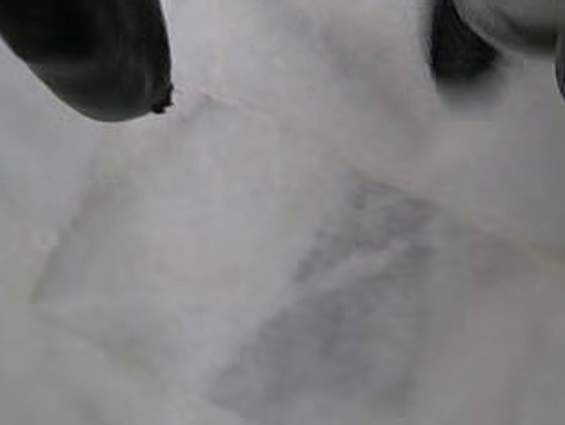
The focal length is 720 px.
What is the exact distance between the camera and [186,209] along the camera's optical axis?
2.209ft

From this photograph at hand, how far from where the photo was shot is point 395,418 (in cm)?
67.5

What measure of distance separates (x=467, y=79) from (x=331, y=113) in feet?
0.414

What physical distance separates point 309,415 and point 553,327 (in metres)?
0.240

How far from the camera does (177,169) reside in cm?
67.0

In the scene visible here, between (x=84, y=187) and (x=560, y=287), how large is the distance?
1.467ft

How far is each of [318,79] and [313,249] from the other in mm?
155

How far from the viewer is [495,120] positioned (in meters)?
0.626

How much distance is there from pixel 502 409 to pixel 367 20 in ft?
1.239

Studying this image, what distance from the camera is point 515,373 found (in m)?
0.655

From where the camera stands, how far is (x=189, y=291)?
0.682m

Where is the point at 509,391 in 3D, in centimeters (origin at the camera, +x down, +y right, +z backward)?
(16.5, 21.0, -65.8)

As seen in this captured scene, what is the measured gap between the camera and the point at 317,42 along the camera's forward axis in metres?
0.637

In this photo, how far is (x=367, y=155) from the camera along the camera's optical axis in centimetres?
64.5

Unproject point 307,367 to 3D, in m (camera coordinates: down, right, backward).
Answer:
(0.144, 0.025, -0.682)

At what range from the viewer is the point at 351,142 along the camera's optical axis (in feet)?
2.116

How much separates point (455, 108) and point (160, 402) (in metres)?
0.399

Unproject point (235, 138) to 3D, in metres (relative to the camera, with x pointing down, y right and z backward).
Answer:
(-0.068, -0.042, -0.659)
